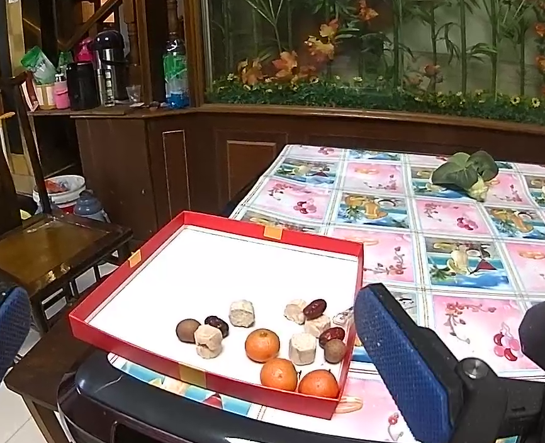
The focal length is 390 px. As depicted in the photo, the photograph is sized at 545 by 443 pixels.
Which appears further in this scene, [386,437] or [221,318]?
[221,318]

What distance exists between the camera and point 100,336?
32.4 centimetres

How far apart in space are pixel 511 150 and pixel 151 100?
1650 millimetres

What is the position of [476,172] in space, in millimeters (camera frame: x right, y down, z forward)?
(412, -81, 694)

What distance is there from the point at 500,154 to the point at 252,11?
123.7cm

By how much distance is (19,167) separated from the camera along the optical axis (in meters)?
1.926

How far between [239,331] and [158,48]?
1.639m

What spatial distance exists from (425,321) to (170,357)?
274mm

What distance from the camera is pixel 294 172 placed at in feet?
2.674

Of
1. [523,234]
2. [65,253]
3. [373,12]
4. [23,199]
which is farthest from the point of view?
[23,199]

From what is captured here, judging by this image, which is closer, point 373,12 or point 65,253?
point 65,253

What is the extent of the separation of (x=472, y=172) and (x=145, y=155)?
1.366 metres

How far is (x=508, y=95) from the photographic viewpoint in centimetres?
143.2

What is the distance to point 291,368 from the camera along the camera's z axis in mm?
310

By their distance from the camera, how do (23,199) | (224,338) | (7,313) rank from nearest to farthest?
(7,313), (224,338), (23,199)

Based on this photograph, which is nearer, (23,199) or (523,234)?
(523,234)

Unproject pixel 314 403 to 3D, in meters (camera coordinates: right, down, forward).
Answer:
(0.039, 0.145, 0.288)

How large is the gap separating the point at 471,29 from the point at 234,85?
1.107m

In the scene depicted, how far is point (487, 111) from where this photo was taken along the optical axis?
1.449 metres

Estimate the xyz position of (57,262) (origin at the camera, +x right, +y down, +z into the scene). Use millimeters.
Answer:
(-574, 125, 937)

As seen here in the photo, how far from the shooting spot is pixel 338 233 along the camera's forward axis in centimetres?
59.4

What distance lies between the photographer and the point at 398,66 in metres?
1.497

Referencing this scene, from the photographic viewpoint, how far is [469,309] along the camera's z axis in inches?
16.50
